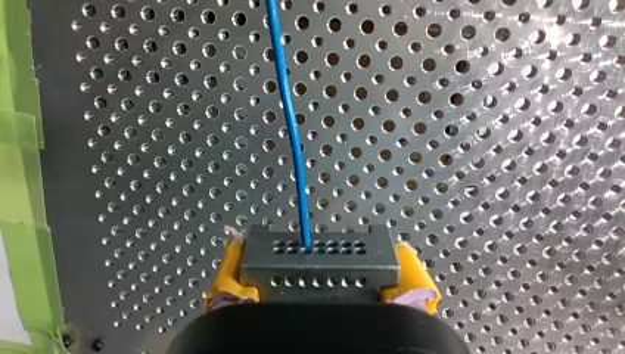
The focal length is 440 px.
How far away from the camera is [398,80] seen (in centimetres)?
28.2

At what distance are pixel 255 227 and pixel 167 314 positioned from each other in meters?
0.271

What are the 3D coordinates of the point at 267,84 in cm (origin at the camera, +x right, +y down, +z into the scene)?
(-3.1, -7.0, 29.6)

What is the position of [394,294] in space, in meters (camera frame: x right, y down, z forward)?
(0.022, 0.029, 0.123)

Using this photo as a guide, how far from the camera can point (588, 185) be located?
29.2 centimetres

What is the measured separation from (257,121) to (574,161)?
0.209 metres

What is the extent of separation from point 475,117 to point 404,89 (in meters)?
0.049

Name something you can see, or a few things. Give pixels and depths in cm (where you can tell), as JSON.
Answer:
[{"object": "blue cable", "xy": [292, 117]}, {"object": "grey connector", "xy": [317, 255], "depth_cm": 12.7}]

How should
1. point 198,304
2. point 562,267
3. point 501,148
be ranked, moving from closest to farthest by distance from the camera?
point 501,148, point 562,267, point 198,304

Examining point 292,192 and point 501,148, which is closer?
point 501,148

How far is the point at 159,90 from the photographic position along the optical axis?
30.3cm

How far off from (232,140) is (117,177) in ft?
0.312

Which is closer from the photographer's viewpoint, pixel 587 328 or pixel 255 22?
pixel 255 22

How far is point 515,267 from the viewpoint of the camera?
0.319 metres

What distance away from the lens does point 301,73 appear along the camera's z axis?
28.7 cm

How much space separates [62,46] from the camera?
0.986 feet

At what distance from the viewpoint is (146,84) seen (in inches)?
11.92

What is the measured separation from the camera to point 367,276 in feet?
0.405
